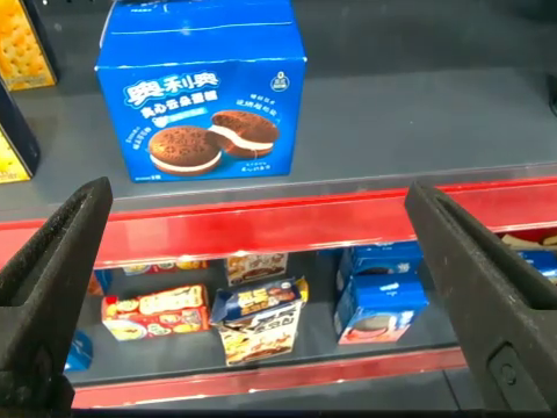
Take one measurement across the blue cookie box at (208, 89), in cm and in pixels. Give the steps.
Physical span ≈ 11.3 cm
Opposite edges: (103, 92), (302, 87)
Span in the image = √((302 - 103)² + (92 - 87)²) = 199 px
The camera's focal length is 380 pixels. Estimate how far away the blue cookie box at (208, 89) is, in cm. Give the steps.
Depth = focal length × physical span / span in the image = 380 × 11.3 / 199 = 21.6 cm
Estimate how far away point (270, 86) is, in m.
0.217
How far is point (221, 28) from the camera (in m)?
0.221
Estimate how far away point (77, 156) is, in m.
0.291
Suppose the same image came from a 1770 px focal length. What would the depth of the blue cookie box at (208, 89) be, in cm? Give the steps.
Depth = focal length × physical span / span in the image = 1770 × 11.3 / 199 = 100.5 cm
